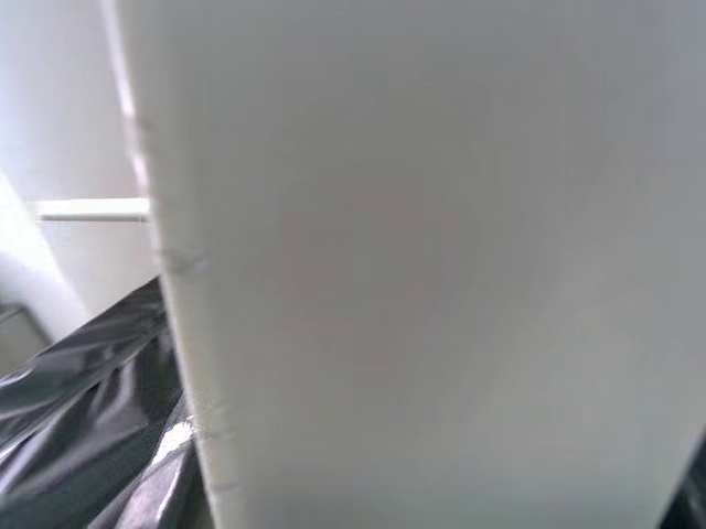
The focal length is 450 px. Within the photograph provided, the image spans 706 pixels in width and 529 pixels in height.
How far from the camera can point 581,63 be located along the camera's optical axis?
1.65 inches

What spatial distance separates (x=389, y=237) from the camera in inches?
1.95

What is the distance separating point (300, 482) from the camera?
6.9 cm

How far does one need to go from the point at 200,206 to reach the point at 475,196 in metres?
0.030

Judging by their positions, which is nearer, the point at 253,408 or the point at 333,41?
the point at 333,41

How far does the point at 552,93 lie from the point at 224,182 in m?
0.034

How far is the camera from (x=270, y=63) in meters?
0.042

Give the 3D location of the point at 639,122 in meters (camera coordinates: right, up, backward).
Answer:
(0.029, 0.014, -0.044)

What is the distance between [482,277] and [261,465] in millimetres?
43

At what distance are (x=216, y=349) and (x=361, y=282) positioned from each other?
2.1cm

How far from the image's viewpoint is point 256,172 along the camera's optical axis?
0.046 meters

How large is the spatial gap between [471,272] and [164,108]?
0.037 meters

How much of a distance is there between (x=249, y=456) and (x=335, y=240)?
3.8 cm

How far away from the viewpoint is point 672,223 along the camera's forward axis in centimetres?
4.9

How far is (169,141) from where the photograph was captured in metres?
0.045

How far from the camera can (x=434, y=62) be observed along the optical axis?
1.63 inches

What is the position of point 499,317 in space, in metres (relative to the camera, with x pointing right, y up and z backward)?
(0.018, -0.007, -0.055)

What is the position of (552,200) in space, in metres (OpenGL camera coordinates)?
(0.021, 0.006, -0.048)

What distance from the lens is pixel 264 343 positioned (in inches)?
2.21
